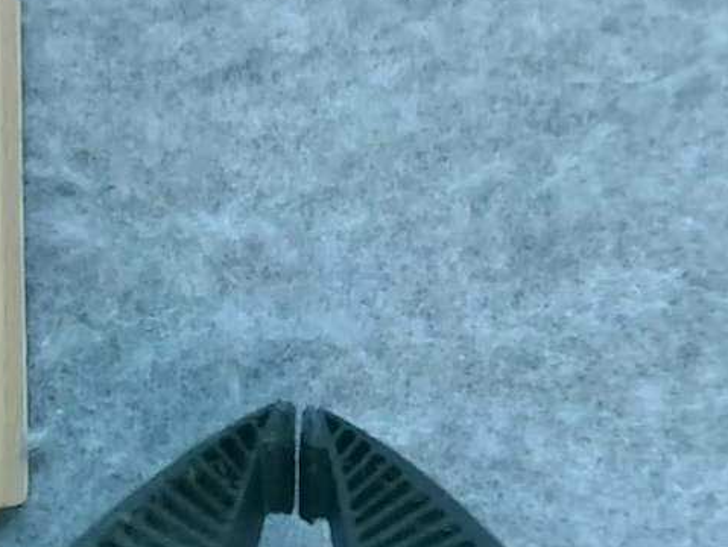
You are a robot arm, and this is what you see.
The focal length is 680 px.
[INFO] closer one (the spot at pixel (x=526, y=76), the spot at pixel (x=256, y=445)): the spot at pixel (x=256, y=445)
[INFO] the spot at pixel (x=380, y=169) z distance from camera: 15 centimeters
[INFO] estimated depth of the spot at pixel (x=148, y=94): 15 centimeters
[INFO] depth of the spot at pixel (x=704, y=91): 15 centimeters
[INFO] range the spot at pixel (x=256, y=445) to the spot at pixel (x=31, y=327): 6 centimeters
